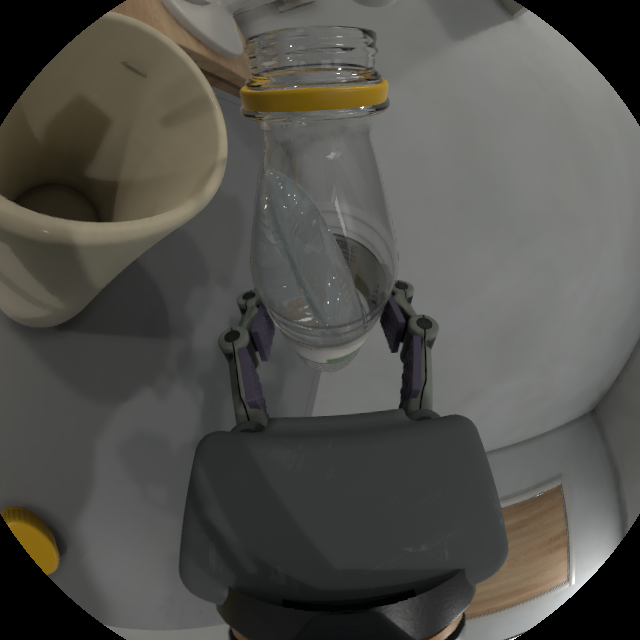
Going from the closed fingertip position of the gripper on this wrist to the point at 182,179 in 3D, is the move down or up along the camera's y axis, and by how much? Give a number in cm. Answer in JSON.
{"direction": "up", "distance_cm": 2.8}

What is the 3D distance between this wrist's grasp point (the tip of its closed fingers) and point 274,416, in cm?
14.8

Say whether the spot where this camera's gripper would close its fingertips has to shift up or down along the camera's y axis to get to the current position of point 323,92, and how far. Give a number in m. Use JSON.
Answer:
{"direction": "up", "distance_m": 0.017}

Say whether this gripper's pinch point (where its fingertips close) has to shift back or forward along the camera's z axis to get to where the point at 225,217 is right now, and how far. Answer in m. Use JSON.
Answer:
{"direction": "forward", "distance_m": 0.052}

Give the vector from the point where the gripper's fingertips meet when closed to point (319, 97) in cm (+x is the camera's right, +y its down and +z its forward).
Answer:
(-0.3, -1.7, -11.7)

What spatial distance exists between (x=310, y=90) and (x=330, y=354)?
10.8 centimetres

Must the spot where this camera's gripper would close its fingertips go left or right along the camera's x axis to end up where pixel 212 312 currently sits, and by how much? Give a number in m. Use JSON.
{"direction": "left", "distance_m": 0.088}

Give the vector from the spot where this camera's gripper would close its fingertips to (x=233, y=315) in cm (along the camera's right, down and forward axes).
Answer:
(-7.9, 1.3, 4.8)

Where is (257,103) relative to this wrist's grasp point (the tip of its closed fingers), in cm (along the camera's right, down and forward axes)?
(-1.4, -2.0, -11.4)

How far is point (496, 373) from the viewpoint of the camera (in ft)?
2.145

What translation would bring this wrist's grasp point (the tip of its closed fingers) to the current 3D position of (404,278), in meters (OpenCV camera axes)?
(0.203, -0.085, 0.380)

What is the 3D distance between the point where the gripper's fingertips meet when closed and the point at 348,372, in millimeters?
652

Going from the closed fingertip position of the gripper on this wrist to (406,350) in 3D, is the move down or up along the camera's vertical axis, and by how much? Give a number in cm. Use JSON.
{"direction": "down", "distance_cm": 3.1}

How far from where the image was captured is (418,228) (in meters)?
0.440

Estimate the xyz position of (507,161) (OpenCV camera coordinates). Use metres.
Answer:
(0.417, -0.353, 0.286)

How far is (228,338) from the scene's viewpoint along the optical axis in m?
0.094

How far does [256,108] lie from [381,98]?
0.073 feet

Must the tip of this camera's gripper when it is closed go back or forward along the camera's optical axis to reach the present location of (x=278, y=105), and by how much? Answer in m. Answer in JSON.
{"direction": "back", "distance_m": 0.115}

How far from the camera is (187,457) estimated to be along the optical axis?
10.9 centimetres
